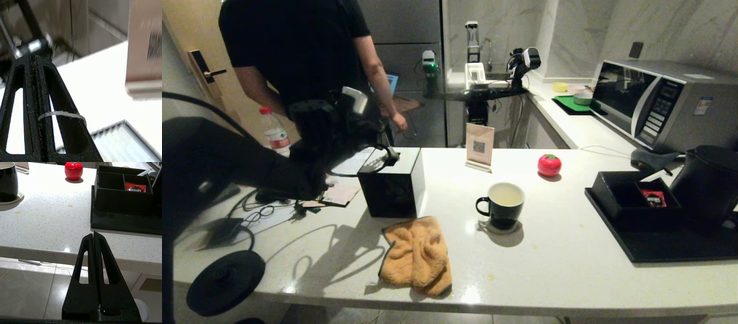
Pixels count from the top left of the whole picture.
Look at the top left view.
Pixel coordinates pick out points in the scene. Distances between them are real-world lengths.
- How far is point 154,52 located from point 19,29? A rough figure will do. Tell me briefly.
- Straight line: 1.4 meters.
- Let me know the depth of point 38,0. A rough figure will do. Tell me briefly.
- Around 1.7 meters.
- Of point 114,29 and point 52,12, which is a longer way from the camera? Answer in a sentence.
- That's point 52,12.
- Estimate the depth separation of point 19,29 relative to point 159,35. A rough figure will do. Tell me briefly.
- Approximately 1.3 meters.
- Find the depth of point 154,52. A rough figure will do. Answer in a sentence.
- It's 0.4 meters away.
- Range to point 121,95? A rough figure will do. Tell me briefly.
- About 0.5 meters.
